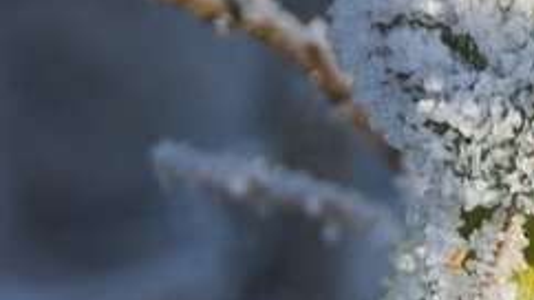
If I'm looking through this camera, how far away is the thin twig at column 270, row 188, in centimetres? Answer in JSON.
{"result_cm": 25.4}

